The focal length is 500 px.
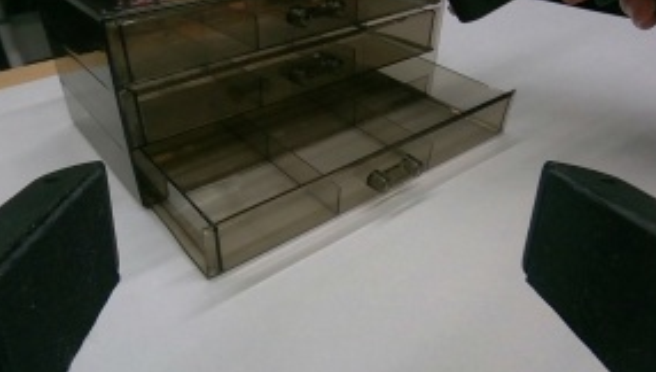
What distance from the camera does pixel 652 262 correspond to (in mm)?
73

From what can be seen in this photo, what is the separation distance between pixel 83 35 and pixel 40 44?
1385 millimetres

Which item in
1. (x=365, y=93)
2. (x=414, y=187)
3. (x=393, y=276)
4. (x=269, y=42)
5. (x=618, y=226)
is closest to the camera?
(x=618, y=226)

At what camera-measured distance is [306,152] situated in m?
0.32

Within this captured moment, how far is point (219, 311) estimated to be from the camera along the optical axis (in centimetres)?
21.6

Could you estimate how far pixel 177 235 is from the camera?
250mm

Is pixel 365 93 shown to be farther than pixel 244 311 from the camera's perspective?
Yes

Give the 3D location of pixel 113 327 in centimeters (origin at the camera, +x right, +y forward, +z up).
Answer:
(-9.3, 20.6, -6.1)

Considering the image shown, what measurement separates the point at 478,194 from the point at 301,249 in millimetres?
113

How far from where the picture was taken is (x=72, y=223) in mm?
76

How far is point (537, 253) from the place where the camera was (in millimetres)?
100

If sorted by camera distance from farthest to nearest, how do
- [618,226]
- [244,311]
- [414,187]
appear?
[414,187] → [244,311] → [618,226]

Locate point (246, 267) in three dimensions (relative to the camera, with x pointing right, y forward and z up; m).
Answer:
(-0.040, 0.240, -0.040)

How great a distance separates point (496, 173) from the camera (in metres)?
0.32

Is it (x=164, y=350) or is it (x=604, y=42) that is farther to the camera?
(x=604, y=42)

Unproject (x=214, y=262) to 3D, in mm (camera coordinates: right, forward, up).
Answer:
(-53, 229, -36)

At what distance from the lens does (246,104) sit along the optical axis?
286mm

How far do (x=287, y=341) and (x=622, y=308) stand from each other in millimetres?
147

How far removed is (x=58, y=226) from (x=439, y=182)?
0.26 m

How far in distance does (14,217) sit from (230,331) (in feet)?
0.49

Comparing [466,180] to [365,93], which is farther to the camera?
[365,93]

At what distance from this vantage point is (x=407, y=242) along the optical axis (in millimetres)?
260

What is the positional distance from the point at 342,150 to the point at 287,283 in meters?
0.12
